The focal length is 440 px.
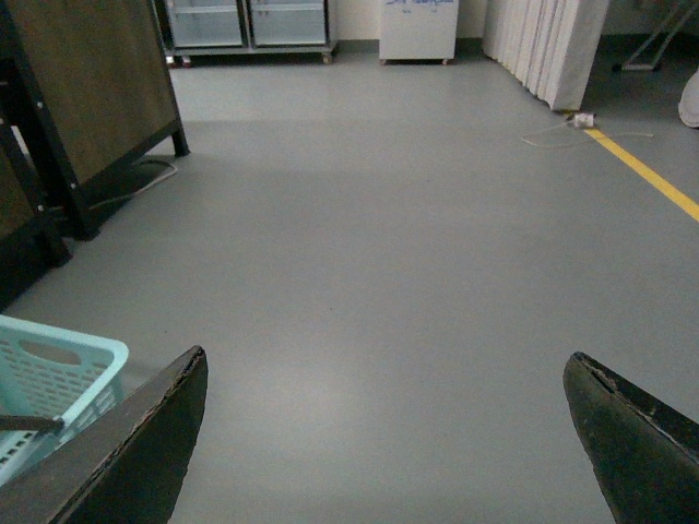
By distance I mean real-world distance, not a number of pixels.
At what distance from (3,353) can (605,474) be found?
774mm

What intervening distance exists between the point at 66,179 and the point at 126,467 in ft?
4.094

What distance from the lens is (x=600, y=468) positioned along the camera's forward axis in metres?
0.087

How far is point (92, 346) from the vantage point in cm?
57.0

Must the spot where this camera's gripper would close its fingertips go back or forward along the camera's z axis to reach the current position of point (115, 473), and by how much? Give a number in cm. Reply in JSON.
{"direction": "back", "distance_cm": 3.5}

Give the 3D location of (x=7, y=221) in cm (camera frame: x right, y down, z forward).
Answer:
(-76.1, -10.3, 95.6)

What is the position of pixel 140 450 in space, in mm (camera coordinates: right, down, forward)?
(-35, 30, 72)

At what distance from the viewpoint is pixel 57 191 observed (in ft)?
3.628

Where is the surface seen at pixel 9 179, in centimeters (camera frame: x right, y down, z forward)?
(-75.5, -19.5, 95.6)

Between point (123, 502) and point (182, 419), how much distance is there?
0.018 m

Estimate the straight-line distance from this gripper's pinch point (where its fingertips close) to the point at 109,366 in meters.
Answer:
0.541

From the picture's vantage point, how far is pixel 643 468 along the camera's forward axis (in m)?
0.076

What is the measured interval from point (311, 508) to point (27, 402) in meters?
0.466

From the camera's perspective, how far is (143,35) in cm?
138.6

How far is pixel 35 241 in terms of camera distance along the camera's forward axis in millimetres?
1070

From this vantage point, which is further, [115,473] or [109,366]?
[109,366]

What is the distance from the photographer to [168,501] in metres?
0.083

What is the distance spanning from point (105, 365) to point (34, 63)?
0.832 metres

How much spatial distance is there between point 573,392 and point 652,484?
2.4cm

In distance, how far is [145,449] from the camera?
0.073 meters

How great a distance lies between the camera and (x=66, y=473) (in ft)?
0.205
